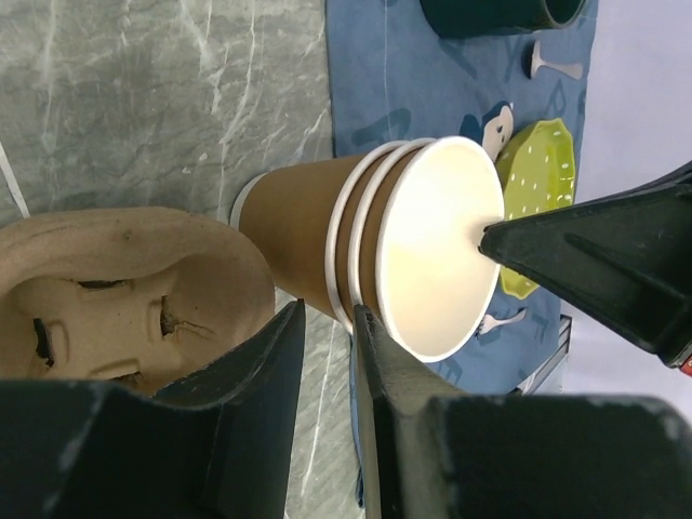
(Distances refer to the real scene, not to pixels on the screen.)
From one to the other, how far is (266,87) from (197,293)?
0.120m

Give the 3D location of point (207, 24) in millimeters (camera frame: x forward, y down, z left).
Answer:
(198, -113, 65)

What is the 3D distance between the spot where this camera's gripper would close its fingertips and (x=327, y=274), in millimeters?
14

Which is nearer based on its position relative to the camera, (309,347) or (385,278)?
(385,278)

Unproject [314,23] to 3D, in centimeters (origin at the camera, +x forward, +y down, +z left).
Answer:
(23.8, -13.5, 1.7)

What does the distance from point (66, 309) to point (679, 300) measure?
23.3cm

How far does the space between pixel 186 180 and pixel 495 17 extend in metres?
0.218

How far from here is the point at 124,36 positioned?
17.6 centimetres

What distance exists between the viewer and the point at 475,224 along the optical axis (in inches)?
7.63

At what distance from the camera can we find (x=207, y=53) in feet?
0.660

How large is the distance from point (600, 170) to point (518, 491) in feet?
2.209

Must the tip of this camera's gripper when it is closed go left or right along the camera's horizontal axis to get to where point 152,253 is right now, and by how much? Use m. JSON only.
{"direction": "left", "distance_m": 0.056}

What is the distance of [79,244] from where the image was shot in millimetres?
121

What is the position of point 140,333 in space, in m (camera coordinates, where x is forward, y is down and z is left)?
(0.182, 0.031, 0.089)

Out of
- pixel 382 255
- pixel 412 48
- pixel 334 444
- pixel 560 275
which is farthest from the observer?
pixel 334 444

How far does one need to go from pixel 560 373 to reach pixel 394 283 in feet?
2.162

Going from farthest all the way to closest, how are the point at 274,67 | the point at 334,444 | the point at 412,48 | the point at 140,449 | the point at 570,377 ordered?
the point at 570,377, the point at 334,444, the point at 412,48, the point at 274,67, the point at 140,449

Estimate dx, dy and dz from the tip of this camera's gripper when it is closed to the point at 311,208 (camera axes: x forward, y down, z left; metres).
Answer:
(0.017, -0.039, 0.007)

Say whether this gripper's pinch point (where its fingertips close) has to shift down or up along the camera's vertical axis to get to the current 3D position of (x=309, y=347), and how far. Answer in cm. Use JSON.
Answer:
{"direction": "down", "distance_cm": 4.2}

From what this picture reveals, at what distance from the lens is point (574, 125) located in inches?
20.78

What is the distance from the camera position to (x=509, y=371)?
21.20 inches

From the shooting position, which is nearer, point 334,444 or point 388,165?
point 388,165

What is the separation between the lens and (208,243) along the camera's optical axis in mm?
149

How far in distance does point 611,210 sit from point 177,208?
19.5cm

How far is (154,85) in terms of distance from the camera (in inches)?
7.42

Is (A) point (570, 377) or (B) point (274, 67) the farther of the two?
(A) point (570, 377)

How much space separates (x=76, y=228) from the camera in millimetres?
121
